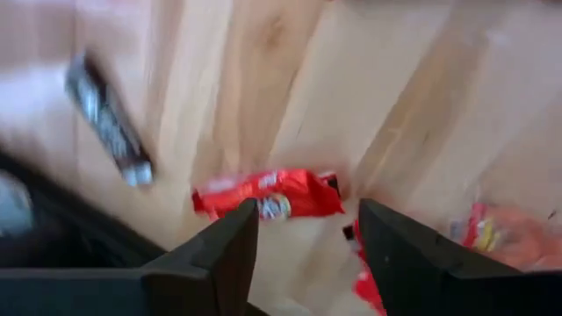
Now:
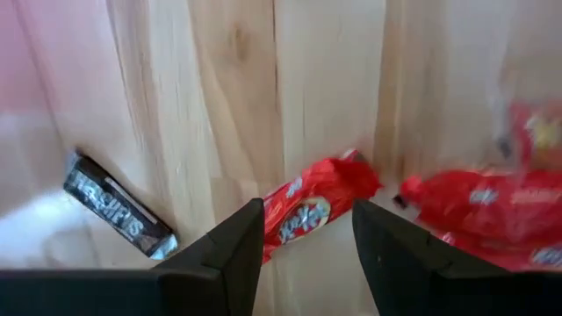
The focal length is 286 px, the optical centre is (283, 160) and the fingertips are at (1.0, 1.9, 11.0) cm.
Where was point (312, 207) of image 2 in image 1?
[275, 203]
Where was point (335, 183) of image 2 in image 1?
[303, 193]
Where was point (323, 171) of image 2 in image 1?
[297, 179]
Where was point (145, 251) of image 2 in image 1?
[120, 166]
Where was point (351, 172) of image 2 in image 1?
[320, 191]
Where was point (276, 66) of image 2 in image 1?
[298, 65]
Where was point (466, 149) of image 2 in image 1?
[427, 215]
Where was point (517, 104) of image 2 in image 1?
[480, 204]
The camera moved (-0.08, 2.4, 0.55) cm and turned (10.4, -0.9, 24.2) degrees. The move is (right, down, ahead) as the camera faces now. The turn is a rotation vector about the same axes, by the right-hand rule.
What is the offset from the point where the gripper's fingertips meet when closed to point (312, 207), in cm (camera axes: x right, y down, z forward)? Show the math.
Match in image 1: (275, 203)
Lens distortion: small
With the camera's turn undone = (275, 203) rotated by (-10.4, 0.9, -24.2) degrees = (309, 255)
Parallax in y = 255 - 207 = 48 px
Pixels from centre = 255 - 160 = 95 px
Depth = (focal length * move down - pixels from centre * move ahead) / parallax = (286 * 2.4 - 95 * 0.55) / 48 = (686.4 - 52.25) / 48 = 634.15 / 48 = 13.2 cm
Right of the camera = (x - centre x) * depth / focal length = (312 - 283) * 13.2 / 286 = 1.3 cm
Down from the camera = (y - centre y) * depth / focal length = (207 - 160) * 13.2 / 286 = 2.2 cm
From the fingertips = (right, down, depth) - fingertips = (1.3, 2.2, 13.2) - (1.0, 1.9, 11.0) = (0.3, 0.3, 2.2) cm
Would closing now pinch that exact spot? no
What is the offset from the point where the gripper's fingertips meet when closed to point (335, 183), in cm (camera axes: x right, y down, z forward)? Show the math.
Match in image 1: (303, 193)
Lens distortion: small
With the camera's turn undone = (303, 193) rotated by (-10.4, 0.9, -24.2) degrees = (331, 233)
Parallax in y = 233 - 183 = 50 px
Pixels from centre = 233 - 160 = 73 px
Depth = (focal length * move down - pixels from centre * move ahead) / parallax = (286 * 2.4 - 73 * 0.55) / 50 = (686.4 - 40.15) / 50 = 646.25 / 50 = 12.9 cm
Right of the camera = (x - centre x) * depth / focal length = (335 - 283) * 12.9 / 286 = 2.3 cm
Down from the camera = (y - centre y) * depth / focal length = (183 - 160) * 12.9 / 286 = 1.0 cm
From the fingertips = (right, down, depth) - fingertips = (2.3, 1.0, 12.9) - (1.0, 1.9, 11.0) = (1.3, -0.9, 1.9) cm
Would closing now pinch that exact spot? no
